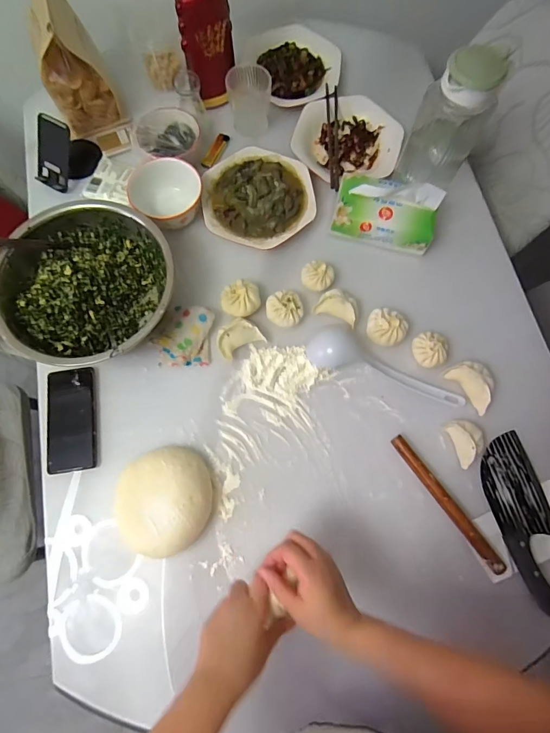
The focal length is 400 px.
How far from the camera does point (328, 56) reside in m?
0.86

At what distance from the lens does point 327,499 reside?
1.998 ft

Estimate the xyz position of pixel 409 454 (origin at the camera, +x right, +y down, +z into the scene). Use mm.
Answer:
(206, 134, 614)

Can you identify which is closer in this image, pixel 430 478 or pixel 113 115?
pixel 430 478

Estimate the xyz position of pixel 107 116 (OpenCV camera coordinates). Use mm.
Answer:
(-331, -492, 789)

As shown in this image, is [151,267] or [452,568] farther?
[151,267]

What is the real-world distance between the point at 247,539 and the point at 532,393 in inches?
21.81

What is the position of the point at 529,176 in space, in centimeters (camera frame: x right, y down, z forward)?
(52.6, -39.4, 82.9)

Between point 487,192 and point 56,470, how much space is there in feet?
3.35

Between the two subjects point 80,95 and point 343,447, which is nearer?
point 343,447

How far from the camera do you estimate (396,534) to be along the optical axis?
1.931ft

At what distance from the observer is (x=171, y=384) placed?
65.8 cm

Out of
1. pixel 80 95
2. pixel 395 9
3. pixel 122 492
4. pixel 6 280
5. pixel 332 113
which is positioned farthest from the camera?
pixel 395 9

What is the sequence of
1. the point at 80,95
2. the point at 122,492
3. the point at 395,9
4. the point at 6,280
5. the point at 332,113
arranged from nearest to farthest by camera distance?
the point at 122,492 → the point at 6,280 → the point at 80,95 → the point at 332,113 → the point at 395,9

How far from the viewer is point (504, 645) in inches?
21.16

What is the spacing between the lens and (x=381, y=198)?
68.1 cm

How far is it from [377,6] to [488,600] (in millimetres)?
1754

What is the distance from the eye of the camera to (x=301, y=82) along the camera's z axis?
81.9 centimetres

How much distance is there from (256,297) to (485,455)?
447 mm

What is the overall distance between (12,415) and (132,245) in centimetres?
54.8

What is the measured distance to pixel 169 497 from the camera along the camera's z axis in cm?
55.0

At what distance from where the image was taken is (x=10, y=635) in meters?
1.14

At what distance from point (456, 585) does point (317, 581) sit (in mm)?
243
